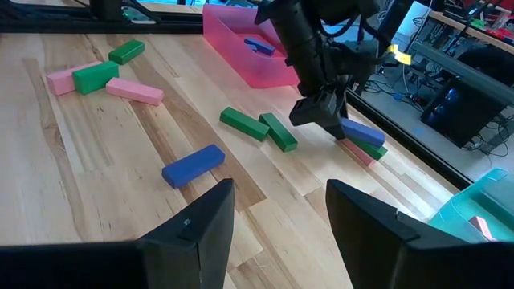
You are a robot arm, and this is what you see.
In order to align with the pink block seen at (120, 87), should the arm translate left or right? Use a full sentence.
The pink block seen at (120, 87) is positioned to the gripper's left.
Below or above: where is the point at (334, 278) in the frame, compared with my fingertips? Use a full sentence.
The point at (334, 278) appears below the fingertips in the frame.
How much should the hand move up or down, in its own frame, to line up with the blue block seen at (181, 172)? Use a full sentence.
For the arm to point straight at the blue block seen at (181, 172), its up/down shift in the gripper's own frame is 3.0 inches down.
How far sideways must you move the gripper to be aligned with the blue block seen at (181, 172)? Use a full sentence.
The TCP must translate sideways to align with the blue block seen at (181, 172), by 4.0 inches to the left.
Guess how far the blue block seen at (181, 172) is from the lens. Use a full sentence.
Looking through the camera, the blue block seen at (181, 172) is about 11.5 inches away.
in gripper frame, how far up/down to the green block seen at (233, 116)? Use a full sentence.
In the end effector's frame, the vertical correction needed to align with the green block seen at (233, 116) is 1.7 inches down.
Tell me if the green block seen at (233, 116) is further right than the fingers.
no
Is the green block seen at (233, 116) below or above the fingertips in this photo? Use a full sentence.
The green block seen at (233, 116) appears above the fingertips in the photo.
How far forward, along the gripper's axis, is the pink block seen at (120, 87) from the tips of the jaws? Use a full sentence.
Moving straight along its axis, the tool tip reaches the level of the pink block seen at (120, 87) after 11.0 inches.
